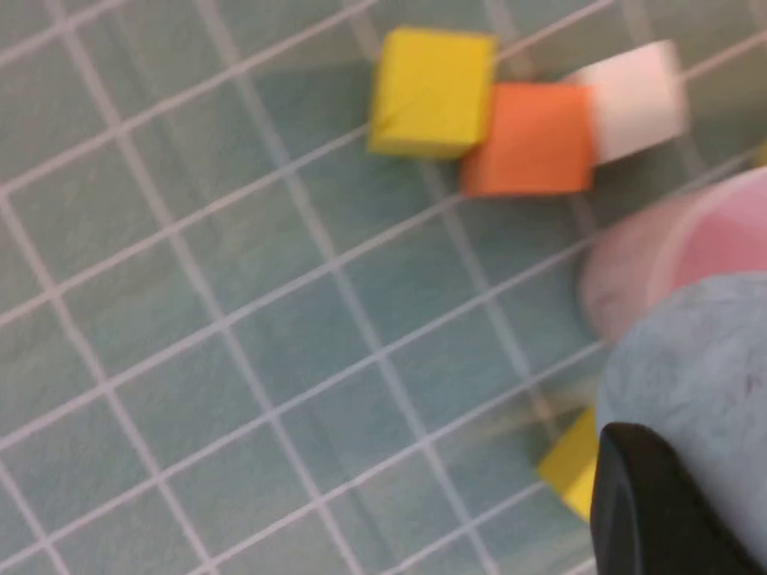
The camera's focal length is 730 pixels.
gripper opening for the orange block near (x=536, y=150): 3.8 centimeters
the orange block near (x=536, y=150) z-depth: 25.3 centimeters
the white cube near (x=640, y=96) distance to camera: 25.6 centimeters
